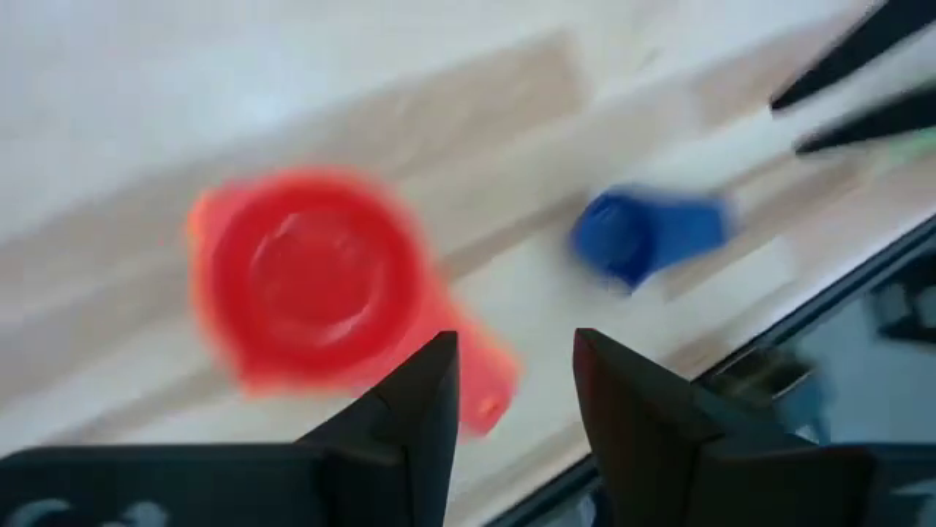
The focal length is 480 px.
1. hmm, the red cup... left of my hand or right? Tell me briefly.
The red cup lies to the gripper's left.
2. Would the hand remain short of the red cup following a 0.2 meters forward move along its axis?
no
